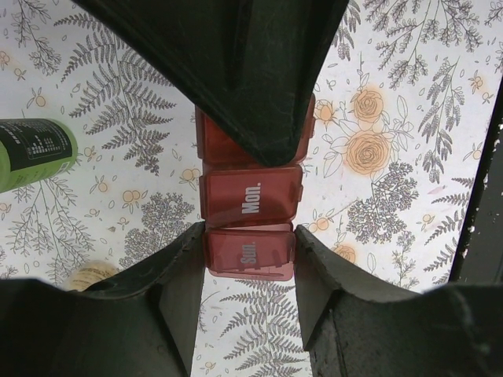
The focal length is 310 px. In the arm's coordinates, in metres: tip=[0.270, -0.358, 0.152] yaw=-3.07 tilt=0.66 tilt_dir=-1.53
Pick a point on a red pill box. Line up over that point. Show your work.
Red pill box: pixel (252, 196)
Spot straight below the gripper: (248, 231)
Gap right in the image ≈ 0.001 m
Gap up in the image ≈ 0.023 m
Image right, in the arm's axes = (cos(yaw), sin(yaw)) = (cos(-3.07), sin(-3.07)) = (-0.997, -0.072)
Image up, in the arm's axes = (-sin(yaw), cos(yaw)) = (0.072, -0.997)
Move = gap right · image right + gap up · image up = 0.001 · (-0.997, -0.072) + 0.023 · (0.072, -0.997) = (0.001, -0.023) m
Target = tip + move = (0.270, -0.358) + (0.001, -0.023) = (0.271, -0.381) m
Distance to move = √(0.001² + (-0.023)²) = 0.023 m
Lined up before the move (within 0.02 m)? 0.023 ≥ 0.02, so no
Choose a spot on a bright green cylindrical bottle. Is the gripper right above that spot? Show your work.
Bright green cylindrical bottle: pixel (37, 147)
Spot straight below the gripper: (248, 231)
Gap right in the image ≈ -0.152 m
Gap up in the image ≈ 0.035 m
Image right, in the arm's axes = (cos(yaw), sin(yaw)) = (cos(-3.07), sin(-3.07)) = (-0.997, -0.072)
Image up, in the arm's axes = (-sin(yaw), cos(yaw)) = (0.072, -0.997)
Move = gap right · image right + gap up · image up = -0.152 · (-0.997, -0.072) + 0.035 · (0.072, -0.997) = (0.154, -0.024) m
Target = tip + move = (0.270, -0.358) + (0.154, -0.024) = (0.424, -0.382) m
Distance to move = √(0.154² + (-0.024)²) = 0.156 m
Lined up (within 0.02 m)? 0.156 ≥ 0.02, so no
